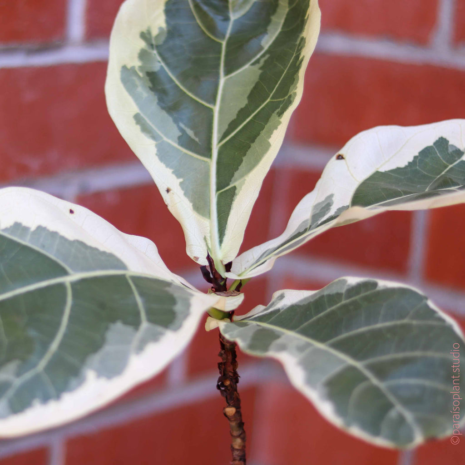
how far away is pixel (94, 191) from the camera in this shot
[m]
0.545

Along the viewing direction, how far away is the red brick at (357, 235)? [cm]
61.5

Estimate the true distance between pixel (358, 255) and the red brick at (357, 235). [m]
0.016

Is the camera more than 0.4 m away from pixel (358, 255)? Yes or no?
Yes

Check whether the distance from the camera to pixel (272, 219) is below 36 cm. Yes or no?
No

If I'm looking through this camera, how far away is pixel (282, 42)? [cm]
39.4

